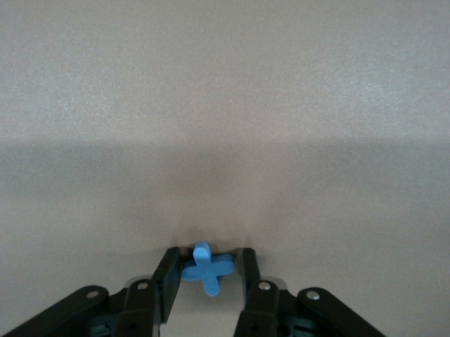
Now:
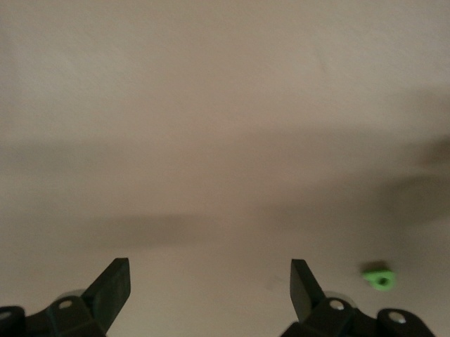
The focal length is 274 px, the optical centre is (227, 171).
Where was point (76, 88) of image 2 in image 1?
out of view
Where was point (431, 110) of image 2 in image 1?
[395, 236]
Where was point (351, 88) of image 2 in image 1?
[250, 196]
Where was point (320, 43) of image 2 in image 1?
[192, 122]
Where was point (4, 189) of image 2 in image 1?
out of view
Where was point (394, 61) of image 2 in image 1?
[325, 154]
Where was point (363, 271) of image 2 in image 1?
out of view
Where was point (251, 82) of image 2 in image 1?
[79, 181]
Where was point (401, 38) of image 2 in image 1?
[335, 116]
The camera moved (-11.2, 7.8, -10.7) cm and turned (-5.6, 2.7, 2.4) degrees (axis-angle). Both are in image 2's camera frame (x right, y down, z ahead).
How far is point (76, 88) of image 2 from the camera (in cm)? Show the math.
Match in image 1: out of view, so can't triangulate
Depth by eye ~ 24.9 cm
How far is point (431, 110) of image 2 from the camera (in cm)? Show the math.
Match in image 1: (395, 236)
Lens distortion: small
With the camera's turn undone = (395, 236) rotated by (5.6, -2.7, -2.4) degrees = (377, 200)
Shift in y = 200 - 110 = 90 px
Pixels from centre = 200 - 171 = 29 px
Depth = (focal length * move down - pixels from centre * move ahead) / shift = (274 * 7.8 - 29 * (-10.7)) / 90 = (2137.2 - (-310.3)) / 90 = 2447.5 / 90 = 27.2 cm
